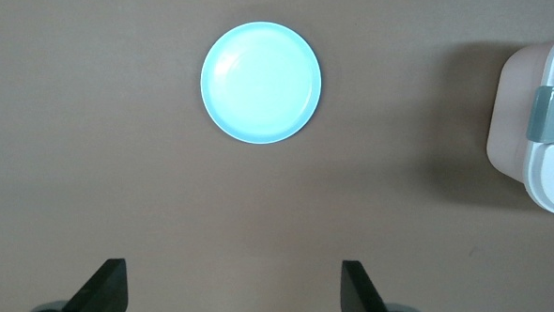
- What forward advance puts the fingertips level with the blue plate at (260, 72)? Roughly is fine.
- About 41 centimeters.
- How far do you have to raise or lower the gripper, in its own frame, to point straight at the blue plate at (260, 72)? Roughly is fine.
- It's 14 centimeters up in the gripper's frame.
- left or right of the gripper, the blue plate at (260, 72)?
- Hmm, right.
